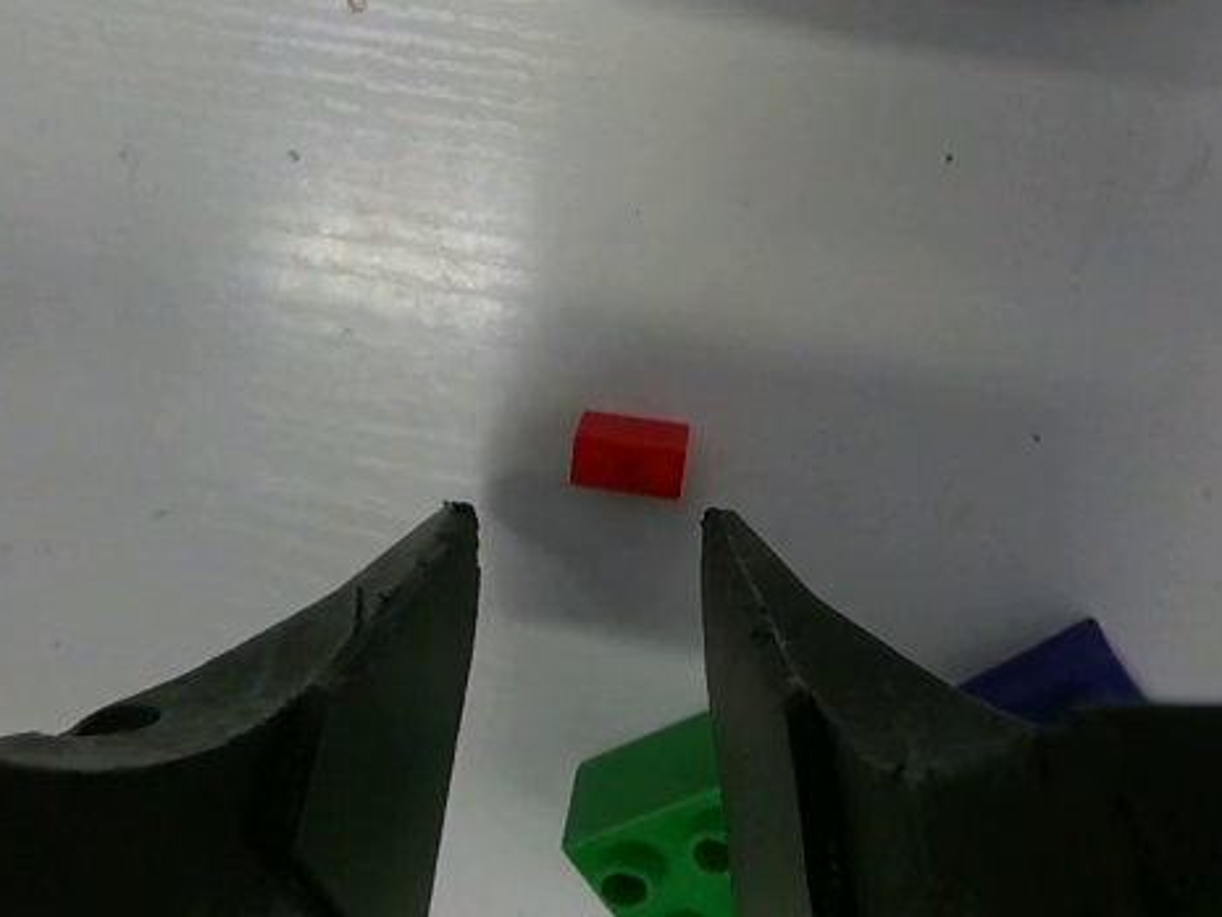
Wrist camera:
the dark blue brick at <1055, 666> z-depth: 15.5 cm
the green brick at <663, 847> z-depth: 15.8 cm
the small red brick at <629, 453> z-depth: 14.7 cm
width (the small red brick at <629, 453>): 1.1 cm
